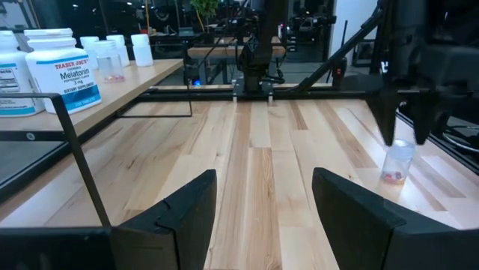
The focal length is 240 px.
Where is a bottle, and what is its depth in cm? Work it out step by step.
Position in the image: (57, 62)
Edge pixels: (47, 29), (75, 111)
Span in the image = √((75 - 47)² + (111 - 29)²) = 87 px
Physical span ≈ 8.6 cm
Depth = focal length · physical span / span in the image = 240 · 8.6 / 87 = 23.7 cm
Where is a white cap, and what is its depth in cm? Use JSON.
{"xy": [140, 40], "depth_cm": 48.7}
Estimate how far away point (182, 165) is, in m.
0.439
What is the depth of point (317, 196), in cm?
10.0
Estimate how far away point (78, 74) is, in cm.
26.1
